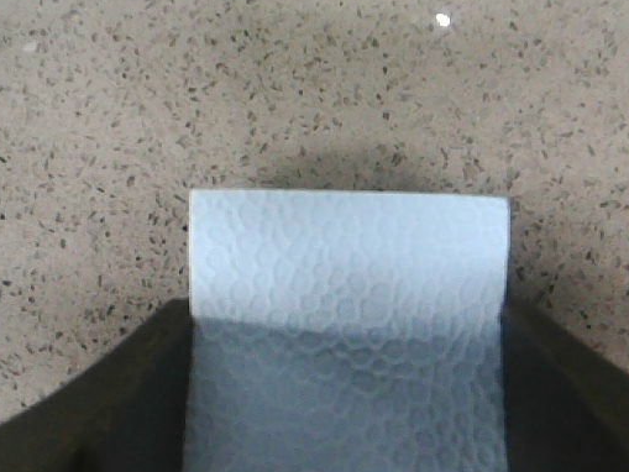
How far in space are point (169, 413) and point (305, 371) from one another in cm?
2.3

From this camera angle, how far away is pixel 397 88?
0.177m

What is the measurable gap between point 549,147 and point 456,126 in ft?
0.091

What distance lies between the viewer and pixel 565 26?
0.579ft

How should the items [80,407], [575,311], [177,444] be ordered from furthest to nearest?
1. [575,311]
2. [177,444]
3. [80,407]

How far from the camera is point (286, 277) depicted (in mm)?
109

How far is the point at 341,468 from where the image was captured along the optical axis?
0.105m

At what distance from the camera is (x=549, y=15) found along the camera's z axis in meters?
0.177

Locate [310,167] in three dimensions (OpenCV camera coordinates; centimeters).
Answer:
(-0.1, -2.0, 17.5)

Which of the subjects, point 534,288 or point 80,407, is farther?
point 534,288

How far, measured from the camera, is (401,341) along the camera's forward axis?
10.8 centimetres

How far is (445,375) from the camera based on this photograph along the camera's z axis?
10.7 centimetres

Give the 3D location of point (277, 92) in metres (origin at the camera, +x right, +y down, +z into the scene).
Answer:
(-0.011, -0.043, 0.178)

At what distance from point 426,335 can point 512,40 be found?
11.0 cm

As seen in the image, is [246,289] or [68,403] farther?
[246,289]

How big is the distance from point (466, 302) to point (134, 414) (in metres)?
0.058

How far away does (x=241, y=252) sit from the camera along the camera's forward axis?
0.110m

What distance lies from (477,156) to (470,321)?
7.9 cm

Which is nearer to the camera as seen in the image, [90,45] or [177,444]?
[177,444]

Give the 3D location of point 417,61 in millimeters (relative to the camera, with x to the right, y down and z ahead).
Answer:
(31, -52, 177)

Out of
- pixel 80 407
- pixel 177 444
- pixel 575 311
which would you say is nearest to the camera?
pixel 80 407

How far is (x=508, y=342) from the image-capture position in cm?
10.5

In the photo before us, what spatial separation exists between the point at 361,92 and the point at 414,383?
98 mm
